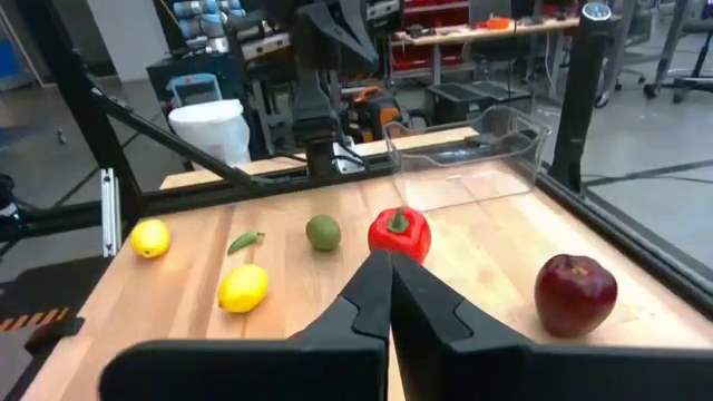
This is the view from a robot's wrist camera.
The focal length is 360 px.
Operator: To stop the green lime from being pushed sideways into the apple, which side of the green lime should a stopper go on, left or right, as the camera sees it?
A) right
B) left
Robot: A
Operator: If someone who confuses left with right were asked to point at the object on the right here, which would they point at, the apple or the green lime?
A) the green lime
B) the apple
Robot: A
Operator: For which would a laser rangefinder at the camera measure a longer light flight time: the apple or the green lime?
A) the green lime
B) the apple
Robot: A
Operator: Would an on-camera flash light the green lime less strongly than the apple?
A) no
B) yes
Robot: B
